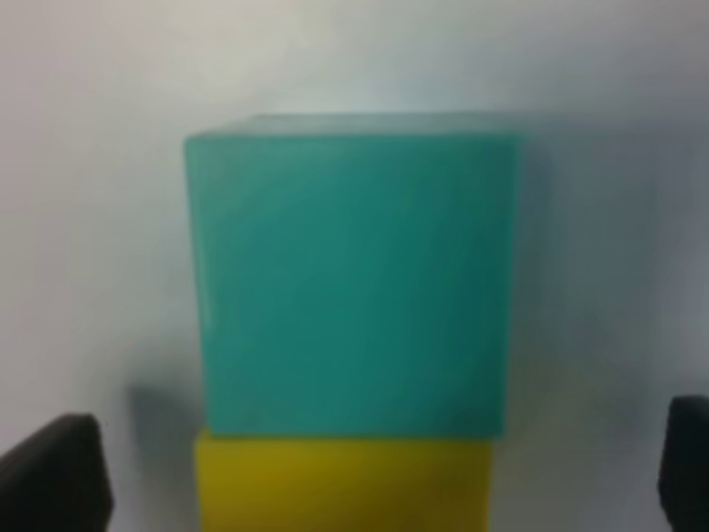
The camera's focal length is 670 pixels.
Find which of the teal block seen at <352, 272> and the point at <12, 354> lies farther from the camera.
The point at <12, 354>.

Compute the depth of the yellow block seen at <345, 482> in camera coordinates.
3.8 inches.

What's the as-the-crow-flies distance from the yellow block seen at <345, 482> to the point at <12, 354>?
2.8 inches.

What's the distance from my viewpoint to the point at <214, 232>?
3.5 inches.

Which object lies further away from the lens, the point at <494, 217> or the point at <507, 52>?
The point at <507, 52>.

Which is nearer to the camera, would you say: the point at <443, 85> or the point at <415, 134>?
The point at <415, 134>.

